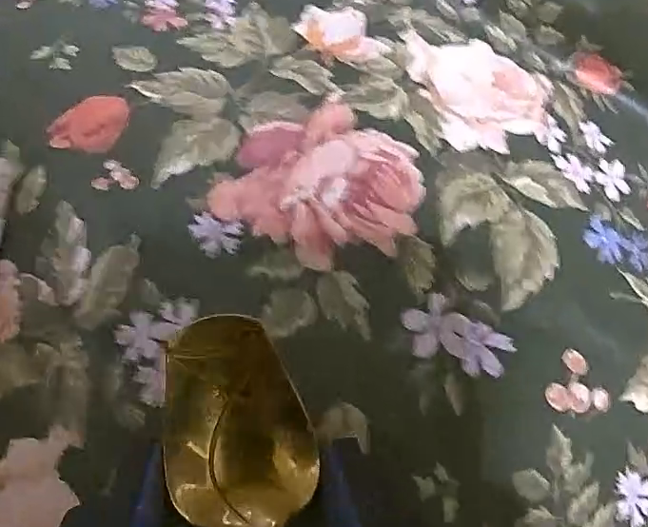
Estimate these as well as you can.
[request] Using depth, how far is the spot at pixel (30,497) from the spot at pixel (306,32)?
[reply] Approx. 17.7 cm.
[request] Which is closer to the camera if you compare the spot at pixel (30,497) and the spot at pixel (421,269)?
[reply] The spot at pixel (30,497).
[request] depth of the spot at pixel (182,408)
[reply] Approx. 11.6 cm.
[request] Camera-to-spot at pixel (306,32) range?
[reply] Approx. 20.6 cm.
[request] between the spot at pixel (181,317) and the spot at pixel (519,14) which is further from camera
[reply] The spot at pixel (519,14).
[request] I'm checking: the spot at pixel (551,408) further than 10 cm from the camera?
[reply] Yes.
